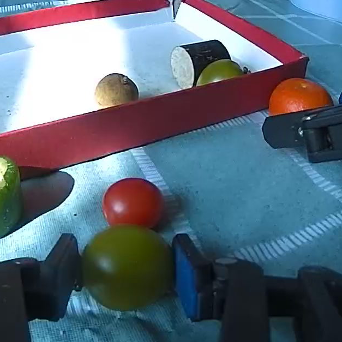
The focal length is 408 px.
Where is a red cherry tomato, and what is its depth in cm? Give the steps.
Pixel: (133, 203)
Edges: (103, 200), (164, 204)
Size in pixels = √((164 - 103)² + (204 - 200)²) = 61 px
True size ≈ 2.8 cm
Distance from the camera = focal length × true size / size in pixels = 408 × 2.8 / 61 = 18.7 cm
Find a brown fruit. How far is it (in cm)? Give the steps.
Pixel: (117, 89)
Edges: (94, 93), (135, 85)
Size in pixels = √((135 - 94)² + (93 - 85)²) = 42 px
True size ≈ 2.7 cm
Distance from the camera = focal length × true size / size in pixels = 408 × 2.7 / 42 = 26.2 cm
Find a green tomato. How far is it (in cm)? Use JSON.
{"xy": [128, 268], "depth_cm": 13.2}
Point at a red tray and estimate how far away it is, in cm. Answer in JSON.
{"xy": [50, 138], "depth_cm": 20.8}
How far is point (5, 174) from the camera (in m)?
0.176
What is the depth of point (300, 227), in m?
0.186
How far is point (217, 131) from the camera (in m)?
0.258
